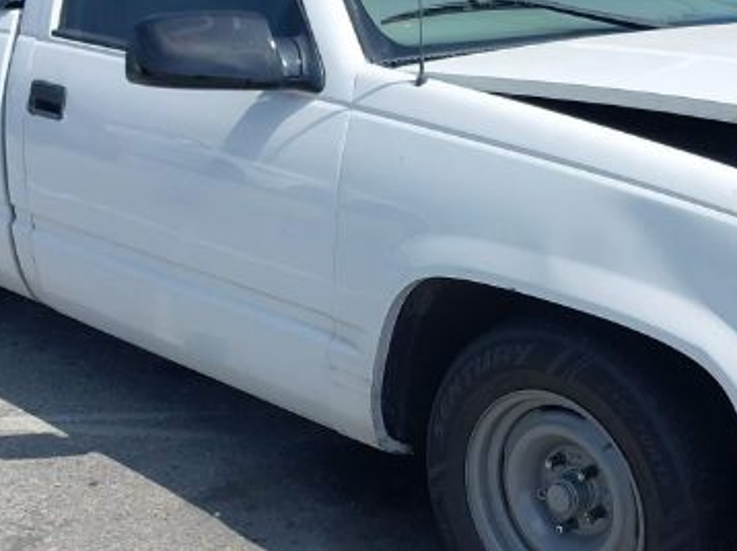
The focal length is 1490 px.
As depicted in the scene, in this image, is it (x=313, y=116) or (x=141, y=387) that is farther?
(x=141, y=387)

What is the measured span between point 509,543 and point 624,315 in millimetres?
834

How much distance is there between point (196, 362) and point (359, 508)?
2.12ft

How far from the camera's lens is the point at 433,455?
3.65 meters

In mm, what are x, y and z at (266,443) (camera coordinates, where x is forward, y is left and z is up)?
(4906, 332, -550)

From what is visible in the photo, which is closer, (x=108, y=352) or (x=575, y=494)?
(x=575, y=494)

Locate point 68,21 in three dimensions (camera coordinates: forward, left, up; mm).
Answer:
(4649, 927, 790)

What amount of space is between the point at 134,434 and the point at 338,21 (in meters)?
1.82

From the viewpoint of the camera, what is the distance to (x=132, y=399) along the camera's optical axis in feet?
17.3

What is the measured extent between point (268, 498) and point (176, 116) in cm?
119

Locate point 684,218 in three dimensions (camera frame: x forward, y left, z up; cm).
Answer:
(296, -64, 11)

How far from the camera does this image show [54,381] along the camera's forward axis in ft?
17.8

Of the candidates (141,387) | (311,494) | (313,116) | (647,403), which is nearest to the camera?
(647,403)

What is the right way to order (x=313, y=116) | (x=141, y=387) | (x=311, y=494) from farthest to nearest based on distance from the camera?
(x=141, y=387), (x=311, y=494), (x=313, y=116)

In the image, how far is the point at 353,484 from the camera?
4588 millimetres

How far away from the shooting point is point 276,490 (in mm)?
4541

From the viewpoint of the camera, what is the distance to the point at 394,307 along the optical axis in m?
3.57

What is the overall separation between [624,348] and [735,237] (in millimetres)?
422

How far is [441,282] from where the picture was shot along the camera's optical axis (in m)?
3.51

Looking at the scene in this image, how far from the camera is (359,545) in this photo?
4.17 meters

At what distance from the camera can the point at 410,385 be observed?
375 cm

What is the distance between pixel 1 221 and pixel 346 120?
5.89 ft
